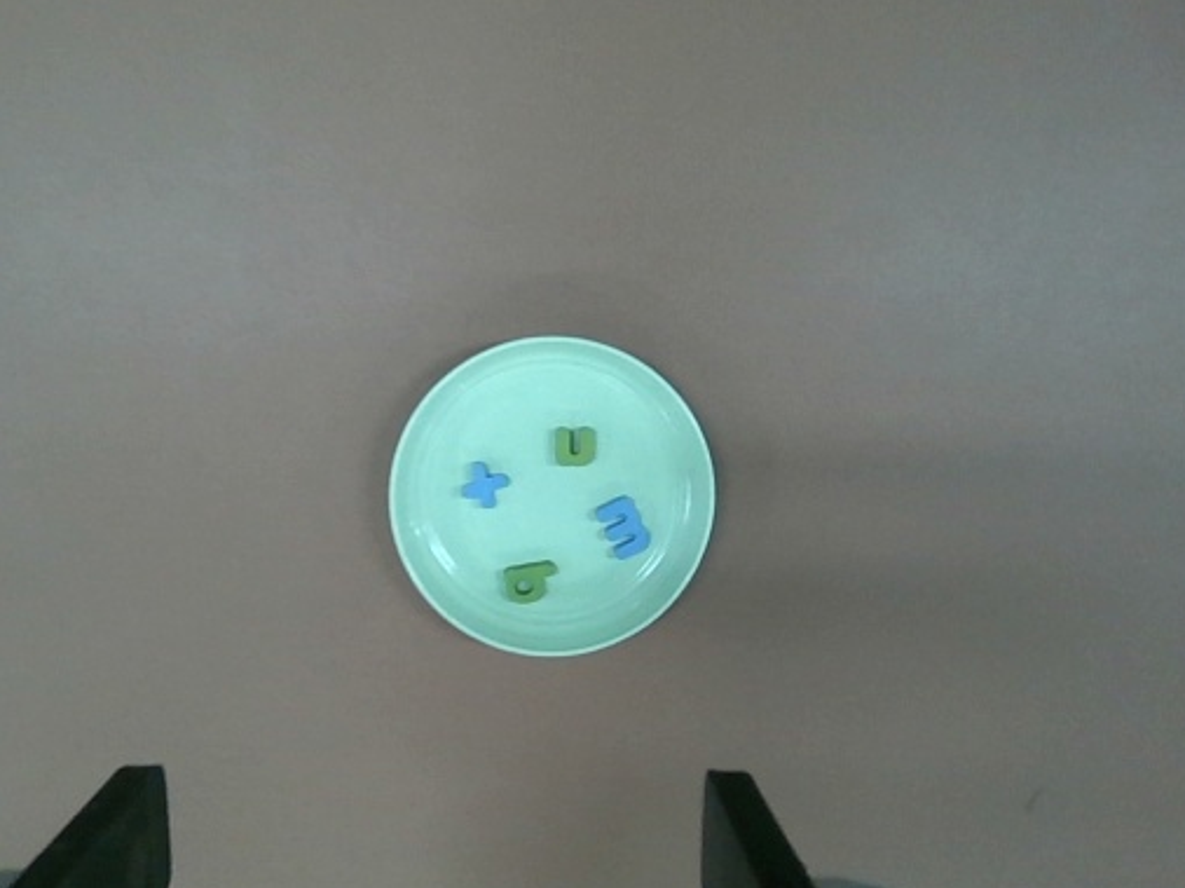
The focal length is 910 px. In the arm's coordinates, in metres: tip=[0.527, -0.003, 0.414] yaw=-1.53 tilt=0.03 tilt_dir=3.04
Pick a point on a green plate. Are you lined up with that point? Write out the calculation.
Green plate: pixel (549, 537)
Going straight down, the gripper lands at: (479, 499)
Gap right in the picture ≈ 0.044 m
Gap up in the picture ≈ -0.026 m
Picture right, in the arm's axes = (cos(yaw), sin(yaw)) = (cos(-1.53), sin(-1.53)) = (0.041, -0.999)
Picture up, in the arm's axes = (-sin(yaw), cos(yaw)) = (0.999, 0.041)
Move = gap right * picture right + gap up * picture up = 0.044 * (0.041, -0.999) + (-0.026) * (0.999, 0.041) = (-0.024, -0.045) m
New position = tip + move = (0.527, -0.003) + (-0.024, -0.045) = (0.503, -0.048) m
Length of the move = sqrt((-0.024)^2 + (-0.045)^2) = 0.051 m
Lined up (within 0.02 m)? 0.051 >= 0.02, so no
